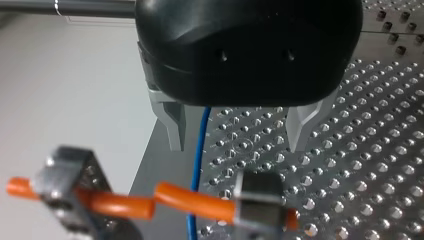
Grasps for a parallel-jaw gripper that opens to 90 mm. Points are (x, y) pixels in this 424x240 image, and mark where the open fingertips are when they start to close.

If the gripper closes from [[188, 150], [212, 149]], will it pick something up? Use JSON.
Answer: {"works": true}

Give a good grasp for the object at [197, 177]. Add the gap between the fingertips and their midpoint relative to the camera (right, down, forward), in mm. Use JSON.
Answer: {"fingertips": [[183, 150], [216, 153]], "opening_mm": 29, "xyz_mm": [-13, 19, 254]}

